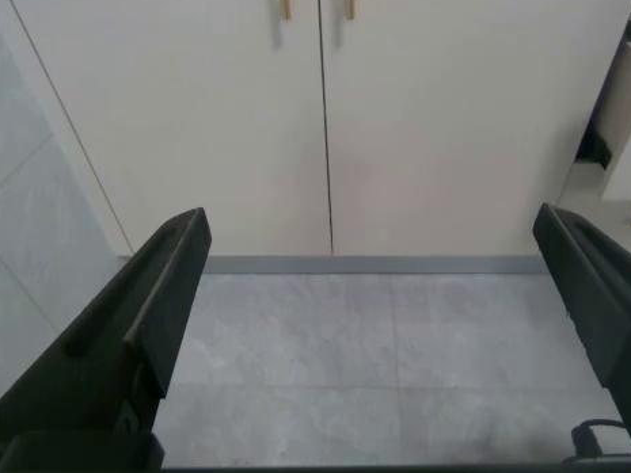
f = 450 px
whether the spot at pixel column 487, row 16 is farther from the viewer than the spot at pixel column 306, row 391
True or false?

false

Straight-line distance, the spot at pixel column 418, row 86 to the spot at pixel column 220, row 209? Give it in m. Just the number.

0.421

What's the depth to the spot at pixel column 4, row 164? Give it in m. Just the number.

0.648

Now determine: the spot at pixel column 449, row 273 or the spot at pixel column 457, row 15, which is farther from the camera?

spot at pixel column 449, row 273

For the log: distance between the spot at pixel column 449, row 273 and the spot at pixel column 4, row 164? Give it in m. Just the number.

0.853

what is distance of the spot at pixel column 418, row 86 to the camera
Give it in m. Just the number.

0.648

